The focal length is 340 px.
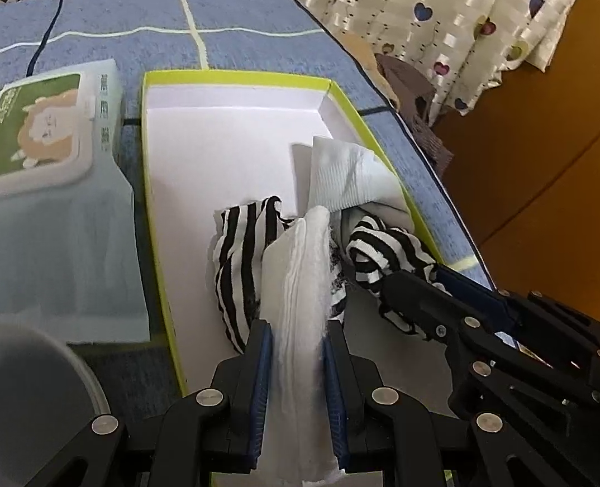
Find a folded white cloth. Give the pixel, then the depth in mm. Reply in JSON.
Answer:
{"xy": [299, 294], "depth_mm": 112}

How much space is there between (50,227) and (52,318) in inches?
1.42

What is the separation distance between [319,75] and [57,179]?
0.907 ft

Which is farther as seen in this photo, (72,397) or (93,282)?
(93,282)

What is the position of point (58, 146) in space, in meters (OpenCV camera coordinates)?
(-0.093, -0.038, 0.105)

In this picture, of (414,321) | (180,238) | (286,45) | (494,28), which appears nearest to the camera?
(414,321)

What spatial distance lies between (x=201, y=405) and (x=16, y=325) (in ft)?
0.229

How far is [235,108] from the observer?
24.7 cm

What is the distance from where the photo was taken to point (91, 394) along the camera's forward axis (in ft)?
0.274

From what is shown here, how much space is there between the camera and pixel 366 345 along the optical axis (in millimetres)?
183

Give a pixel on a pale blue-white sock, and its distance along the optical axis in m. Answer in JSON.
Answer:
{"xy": [350, 182], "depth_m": 0.186}

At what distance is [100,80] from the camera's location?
5.66 inches

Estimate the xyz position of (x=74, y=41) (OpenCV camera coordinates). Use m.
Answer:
(-0.223, -0.202, 0.242)

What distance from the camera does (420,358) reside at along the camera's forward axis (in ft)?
0.623

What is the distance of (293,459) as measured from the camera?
9.2cm

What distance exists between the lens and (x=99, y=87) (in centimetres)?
13.9

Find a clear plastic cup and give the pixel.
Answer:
(15, 405)

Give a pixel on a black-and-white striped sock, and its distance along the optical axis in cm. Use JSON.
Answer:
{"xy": [239, 260], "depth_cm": 15.8}

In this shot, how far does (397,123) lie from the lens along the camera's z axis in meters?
0.293

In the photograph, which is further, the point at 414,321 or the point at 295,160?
the point at 295,160

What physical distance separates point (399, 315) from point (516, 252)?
0.878 meters
